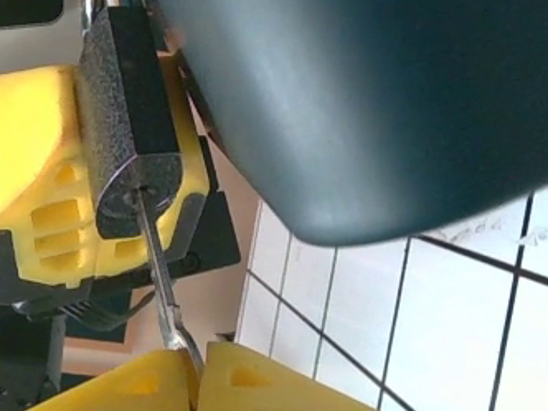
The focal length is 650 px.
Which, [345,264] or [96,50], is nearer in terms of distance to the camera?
[96,50]

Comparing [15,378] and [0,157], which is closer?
[0,157]

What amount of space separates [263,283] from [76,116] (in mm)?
572

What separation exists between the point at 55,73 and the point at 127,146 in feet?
0.11

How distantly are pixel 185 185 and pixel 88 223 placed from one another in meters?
0.02

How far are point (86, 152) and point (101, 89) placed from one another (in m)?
0.01

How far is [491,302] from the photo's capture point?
356 millimetres

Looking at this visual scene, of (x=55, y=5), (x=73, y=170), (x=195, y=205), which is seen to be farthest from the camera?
(x=55, y=5)

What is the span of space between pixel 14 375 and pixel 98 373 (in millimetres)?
517

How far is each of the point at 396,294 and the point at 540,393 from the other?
0.13 m

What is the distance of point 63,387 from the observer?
0.76 metres

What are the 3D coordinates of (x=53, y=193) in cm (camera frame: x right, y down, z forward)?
(-4.4, -0.2, 12.5)

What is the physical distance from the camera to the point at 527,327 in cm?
33.1

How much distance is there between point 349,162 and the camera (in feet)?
0.16

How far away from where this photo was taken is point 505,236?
1.150ft

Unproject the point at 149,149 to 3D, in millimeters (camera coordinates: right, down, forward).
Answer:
(-19, -8, 95)

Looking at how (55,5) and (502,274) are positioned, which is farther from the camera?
(502,274)

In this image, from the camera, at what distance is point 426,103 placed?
45mm

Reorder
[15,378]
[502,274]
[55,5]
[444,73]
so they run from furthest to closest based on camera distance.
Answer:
[502,274]
[15,378]
[55,5]
[444,73]

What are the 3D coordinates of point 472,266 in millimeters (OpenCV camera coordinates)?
(105, 32, 373)

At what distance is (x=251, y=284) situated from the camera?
0.71m

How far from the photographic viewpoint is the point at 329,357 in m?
0.52

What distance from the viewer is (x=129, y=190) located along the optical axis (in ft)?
0.34
